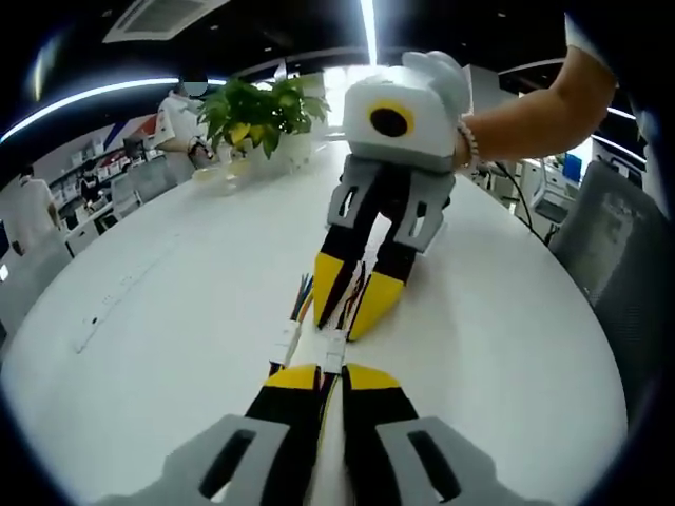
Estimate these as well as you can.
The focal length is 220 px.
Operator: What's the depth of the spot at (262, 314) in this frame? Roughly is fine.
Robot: 7 in
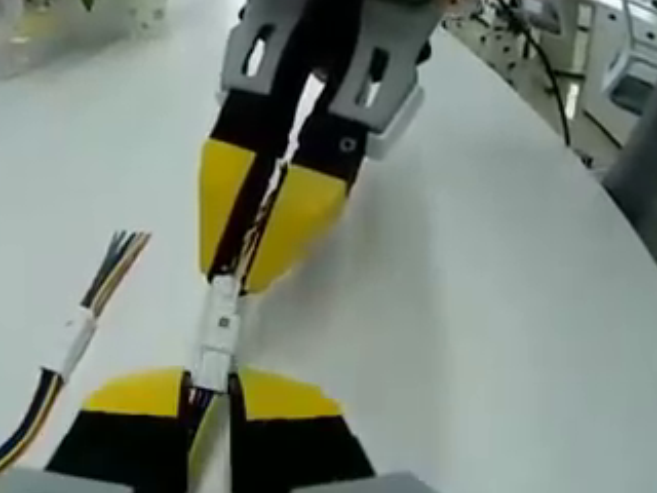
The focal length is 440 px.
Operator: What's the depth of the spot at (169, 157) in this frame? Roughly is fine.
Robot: 11 in
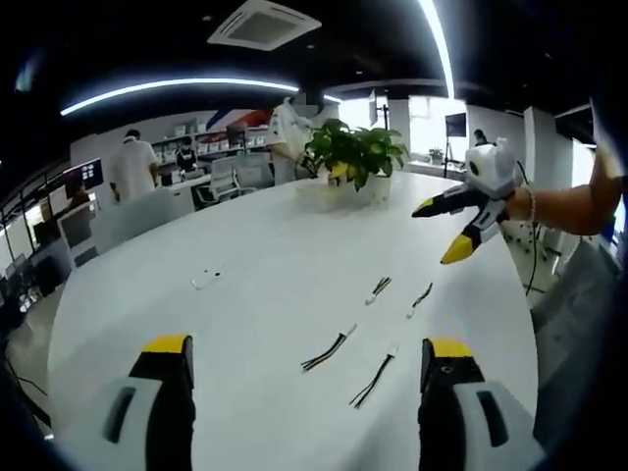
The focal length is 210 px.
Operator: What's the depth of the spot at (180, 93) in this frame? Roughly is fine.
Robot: 128 in
